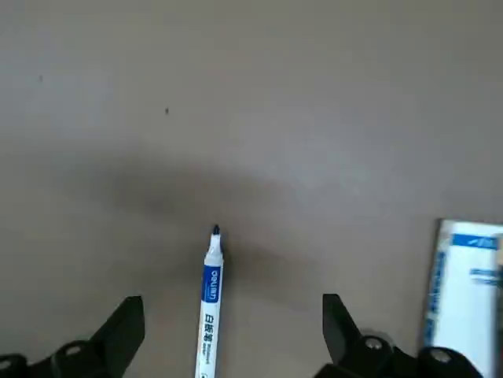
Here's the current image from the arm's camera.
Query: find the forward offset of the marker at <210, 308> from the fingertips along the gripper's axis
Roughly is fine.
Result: about 3 inches
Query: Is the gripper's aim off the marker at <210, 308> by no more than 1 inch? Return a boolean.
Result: false
